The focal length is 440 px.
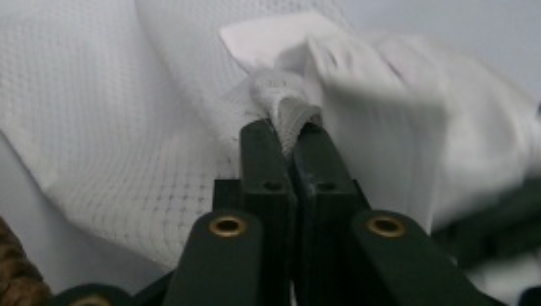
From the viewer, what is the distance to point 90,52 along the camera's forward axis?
0.29 meters

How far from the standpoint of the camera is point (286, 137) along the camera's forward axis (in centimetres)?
10.2

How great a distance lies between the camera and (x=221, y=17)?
1.060 ft

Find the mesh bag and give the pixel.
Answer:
[109, 113]

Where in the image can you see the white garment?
(421,103)

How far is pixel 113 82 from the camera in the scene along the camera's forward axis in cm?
27.6

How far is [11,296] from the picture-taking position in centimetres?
7.6

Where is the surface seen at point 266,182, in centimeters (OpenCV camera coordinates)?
(-0.1, 0.5, 8.3)

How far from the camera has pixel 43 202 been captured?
219mm

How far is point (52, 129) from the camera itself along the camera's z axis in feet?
0.81

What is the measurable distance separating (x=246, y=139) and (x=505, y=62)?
28.8cm

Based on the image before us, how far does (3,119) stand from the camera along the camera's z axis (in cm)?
24.8

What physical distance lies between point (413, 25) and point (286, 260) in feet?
0.99

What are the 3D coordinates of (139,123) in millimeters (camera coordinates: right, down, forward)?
(-78, -18, 257)

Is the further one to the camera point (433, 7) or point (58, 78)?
point (433, 7)

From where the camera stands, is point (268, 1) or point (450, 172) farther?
point (268, 1)

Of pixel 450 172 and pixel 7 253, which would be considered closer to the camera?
pixel 7 253

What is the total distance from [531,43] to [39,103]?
1.135ft

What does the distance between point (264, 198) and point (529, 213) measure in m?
0.07
